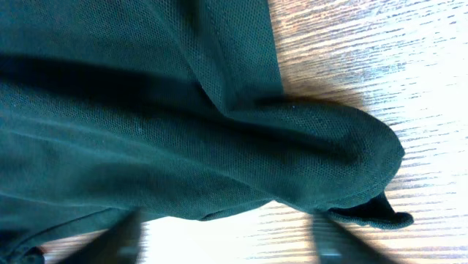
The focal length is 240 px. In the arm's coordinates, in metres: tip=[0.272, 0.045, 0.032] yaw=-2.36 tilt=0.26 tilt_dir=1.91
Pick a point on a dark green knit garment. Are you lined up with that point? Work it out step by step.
Dark green knit garment: pixel (151, 125)
Going straight down, the gripper lands at: (236, 178)
Error right in the image ≈ -0.040 m
Error up in the image ≈ 0.022 m
Image right, in the arm's axes = (cos(yaw), sin(yaw)) = (cos(-2.36), sin(-2.36)) = (-0.710, -0.704)
Image up, in the arm's axes = (-sin(yaw), cos(yaw)) = (0.704, -0.710)
Move = error right × image right + error up × image up = -0.040 × (-0.710, -0.704) + 0.022 × (0.704, -0.710) = (0.044, 0.013) m
Target = tip + move = (0.272, 0.045) + (0.044, 0.013) = (0.316, 0.058) m
Length of the move = √(0.044² + 0.013²) = 0.046 m
Lined up (within 0.02 m)? 0.046 ≥ 0.02, so no
